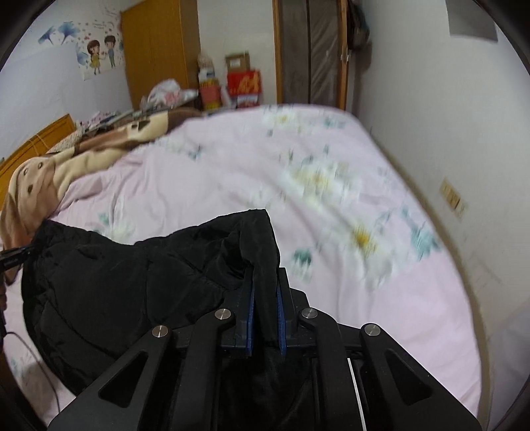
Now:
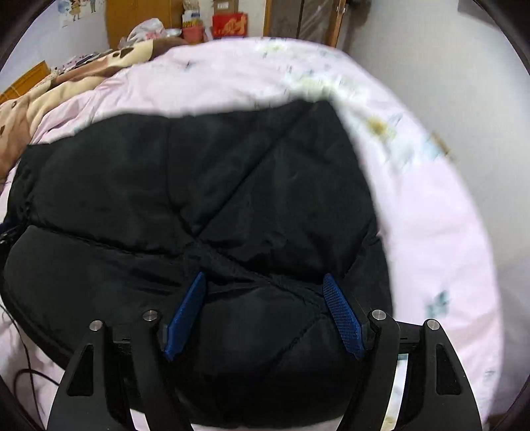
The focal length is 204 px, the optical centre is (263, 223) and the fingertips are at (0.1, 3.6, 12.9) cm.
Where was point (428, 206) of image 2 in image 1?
[398, 316]
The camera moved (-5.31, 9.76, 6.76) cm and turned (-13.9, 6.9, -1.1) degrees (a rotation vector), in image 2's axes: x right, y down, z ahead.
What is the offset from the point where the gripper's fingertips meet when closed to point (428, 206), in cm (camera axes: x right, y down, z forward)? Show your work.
In image 1: (398, 316)
Lens distortion: too large to triangulate
Depth by eye: about 19.5 cm
Right of the camera: about 20.9 cm
Down from the camera: about -2.2 cm
From the fingertips = (right, down, depth) - fingertips = (20.9, -2.2, 19.5) - (0.1, 3.6, 12.9) = (20.8, -5.8, 6.6) cm
Between the fingers? no
